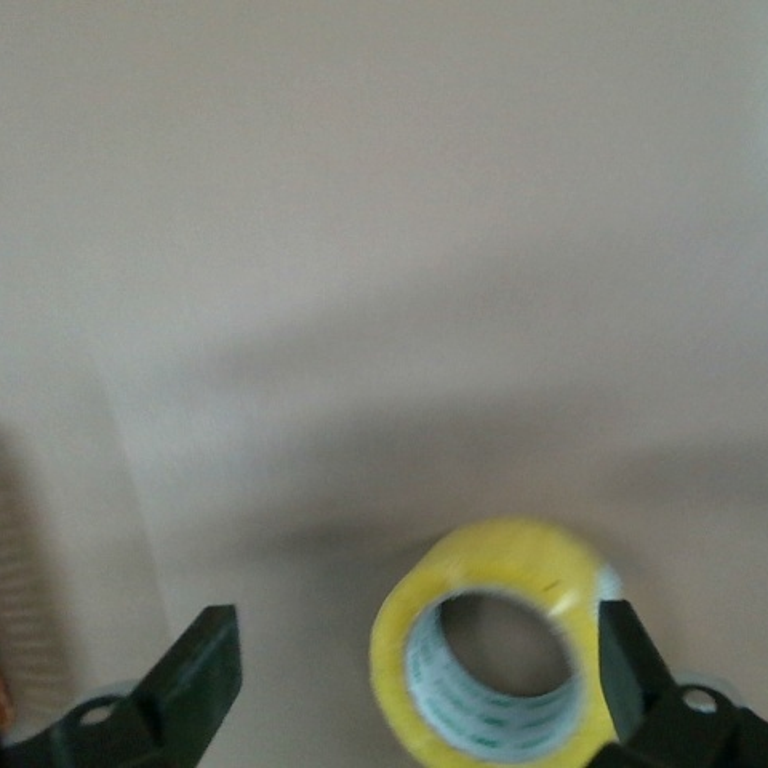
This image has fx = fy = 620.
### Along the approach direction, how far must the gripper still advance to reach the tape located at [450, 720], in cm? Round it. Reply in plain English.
The along-axis distance from the fingertips to the tape located at [450, 720] works out to 11 cm.

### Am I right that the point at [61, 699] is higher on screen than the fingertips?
No.

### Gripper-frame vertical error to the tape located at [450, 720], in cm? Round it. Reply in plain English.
For the arm to point straight at the tape located at [450, 720], its up/down shift in the gripper's own frame is 11 cm down.

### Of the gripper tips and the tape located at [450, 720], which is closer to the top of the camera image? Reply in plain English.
The gripper tips are closer to the top edge than the tape located at [450, 720].

